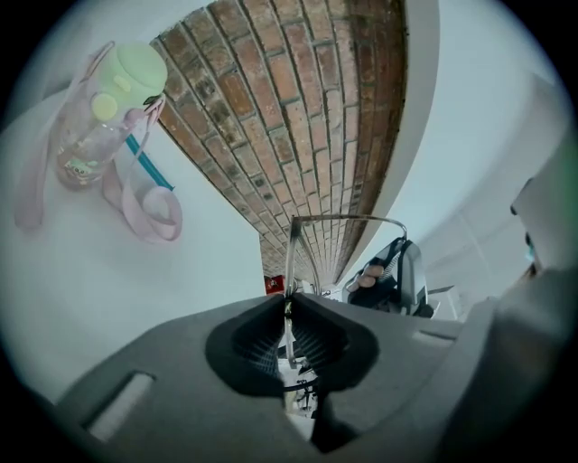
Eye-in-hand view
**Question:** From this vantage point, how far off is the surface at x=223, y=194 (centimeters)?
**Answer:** Looks like 47.0 cm.

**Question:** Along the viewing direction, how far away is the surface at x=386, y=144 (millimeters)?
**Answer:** The depth is 430 mm.

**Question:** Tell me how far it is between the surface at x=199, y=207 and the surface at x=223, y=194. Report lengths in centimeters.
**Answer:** roughly 15.2 cm

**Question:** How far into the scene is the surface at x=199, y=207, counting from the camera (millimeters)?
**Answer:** 334 mm from the camera.

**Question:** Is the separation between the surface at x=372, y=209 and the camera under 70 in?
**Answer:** Yes.

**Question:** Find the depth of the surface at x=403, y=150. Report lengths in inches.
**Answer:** The surface at x=403, y=150 sits about 14.6 in away.

